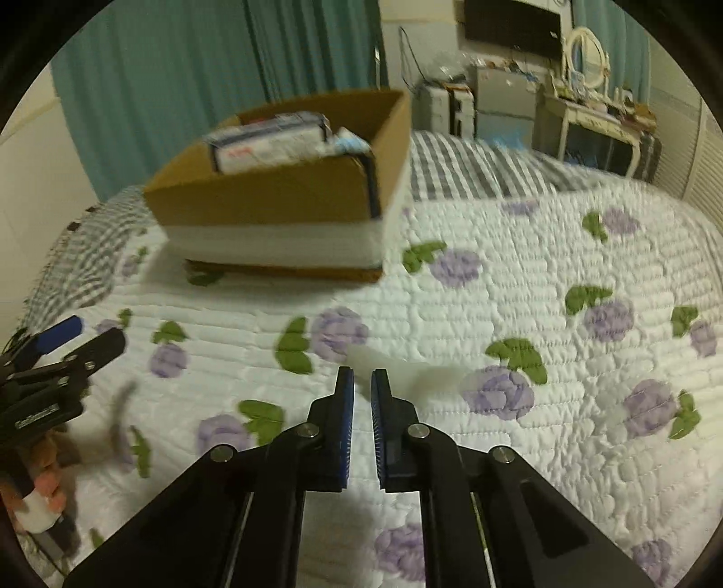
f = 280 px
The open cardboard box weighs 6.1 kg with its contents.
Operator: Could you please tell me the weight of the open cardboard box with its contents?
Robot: It weighs 6.1 kg.
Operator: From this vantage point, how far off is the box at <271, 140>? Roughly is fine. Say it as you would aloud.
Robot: Twenty-one centimetres.
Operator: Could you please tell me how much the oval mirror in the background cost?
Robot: I'm afraid the photo can't show what the mirror cost.
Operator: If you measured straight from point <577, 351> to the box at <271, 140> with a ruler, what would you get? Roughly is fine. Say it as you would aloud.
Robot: Thirty centimetres.
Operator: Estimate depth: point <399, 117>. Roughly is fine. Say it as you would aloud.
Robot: Eighteen centimetres.
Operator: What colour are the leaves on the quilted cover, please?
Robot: The leaves are green.
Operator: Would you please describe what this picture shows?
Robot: A robot gripper's black jaws reach over a white quilted cover with purple flowers and green leaves, with an open cardboard box on it, another gripper at the left, and curtains, a dressing table and a dark screen in the background.
